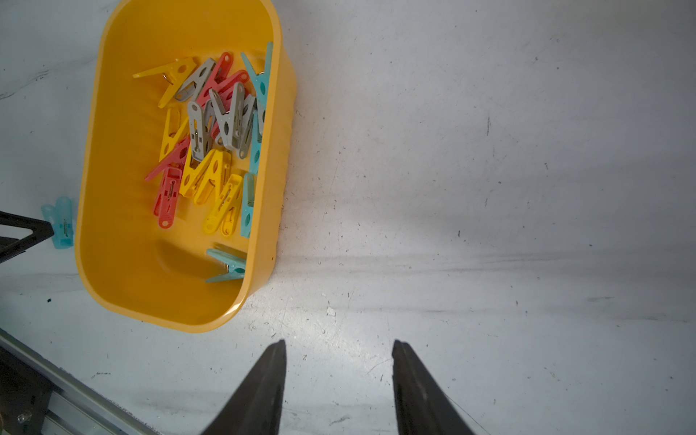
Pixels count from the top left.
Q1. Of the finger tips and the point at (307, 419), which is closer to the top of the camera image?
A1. the finger tips

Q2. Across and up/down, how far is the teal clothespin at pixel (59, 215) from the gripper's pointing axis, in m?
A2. left by 0.345 m, down by 0.041 m

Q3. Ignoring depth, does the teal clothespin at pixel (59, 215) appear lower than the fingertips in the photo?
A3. no

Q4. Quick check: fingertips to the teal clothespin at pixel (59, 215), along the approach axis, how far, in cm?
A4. 20.0 cm

